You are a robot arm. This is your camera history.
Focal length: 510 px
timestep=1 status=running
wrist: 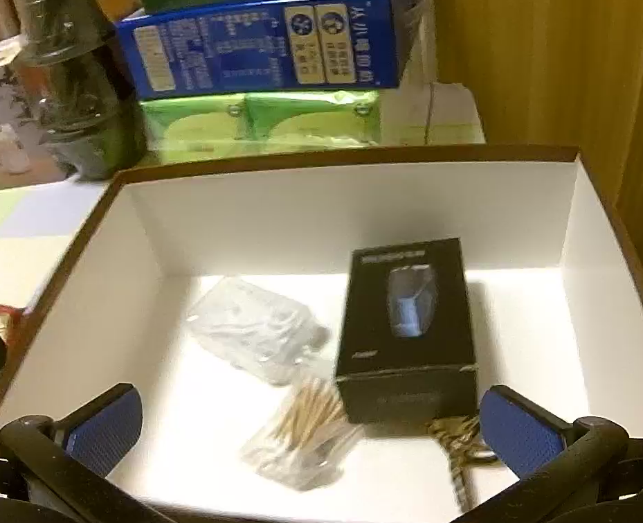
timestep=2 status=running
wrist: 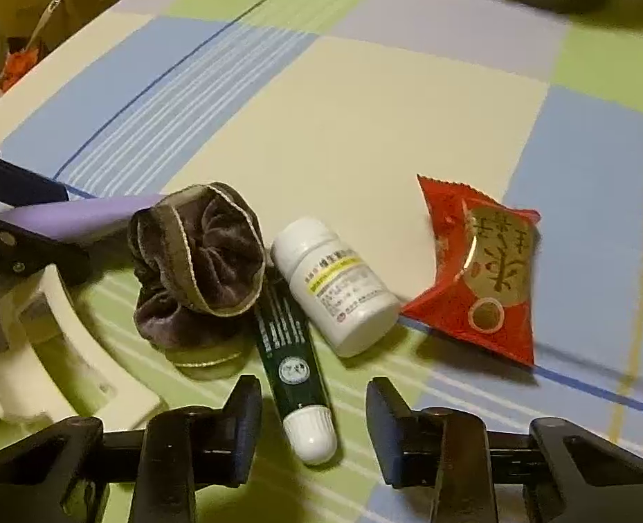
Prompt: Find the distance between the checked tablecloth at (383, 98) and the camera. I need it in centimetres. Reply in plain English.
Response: The depth is 26.4 centimetres.

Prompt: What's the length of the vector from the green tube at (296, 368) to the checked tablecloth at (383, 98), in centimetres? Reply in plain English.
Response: Around 16.1 centimetres.

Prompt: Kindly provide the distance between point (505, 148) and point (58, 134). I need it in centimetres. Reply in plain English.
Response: That's roughly 25.3 centimetres.

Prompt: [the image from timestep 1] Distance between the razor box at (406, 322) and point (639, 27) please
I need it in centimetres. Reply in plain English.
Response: Approximately 56.4 centimetres.

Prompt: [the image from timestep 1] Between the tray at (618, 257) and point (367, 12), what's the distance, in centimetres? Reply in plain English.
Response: About 27.7 centimetres apart.

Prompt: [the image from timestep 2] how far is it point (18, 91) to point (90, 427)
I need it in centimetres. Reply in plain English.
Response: ~33.9 centimetres

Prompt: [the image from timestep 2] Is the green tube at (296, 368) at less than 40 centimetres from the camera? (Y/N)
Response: Y

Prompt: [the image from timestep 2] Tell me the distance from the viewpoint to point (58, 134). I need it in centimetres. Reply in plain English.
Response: Somewhere near 28.0 centimetres.

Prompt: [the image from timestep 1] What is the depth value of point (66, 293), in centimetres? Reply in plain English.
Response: That's 30.3 centimetres.

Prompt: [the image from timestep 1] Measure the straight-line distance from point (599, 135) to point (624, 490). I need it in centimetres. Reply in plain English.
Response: They're about 72.2 centimetres apart.

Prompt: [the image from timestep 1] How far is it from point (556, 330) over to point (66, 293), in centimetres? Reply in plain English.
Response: Around 33.6 centimetres, point to point.

